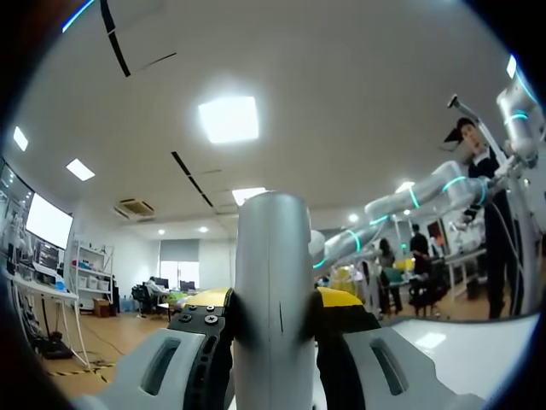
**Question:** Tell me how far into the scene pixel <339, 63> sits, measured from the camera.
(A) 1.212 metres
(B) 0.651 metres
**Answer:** A

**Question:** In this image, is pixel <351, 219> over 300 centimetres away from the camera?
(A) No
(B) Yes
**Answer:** B

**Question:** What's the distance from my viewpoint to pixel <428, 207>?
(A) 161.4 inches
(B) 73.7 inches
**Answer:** A

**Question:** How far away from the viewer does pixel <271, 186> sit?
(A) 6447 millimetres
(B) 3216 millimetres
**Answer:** B

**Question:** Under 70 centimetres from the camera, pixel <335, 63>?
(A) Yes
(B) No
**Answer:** B

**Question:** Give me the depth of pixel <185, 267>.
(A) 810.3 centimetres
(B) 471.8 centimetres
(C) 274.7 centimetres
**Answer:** B

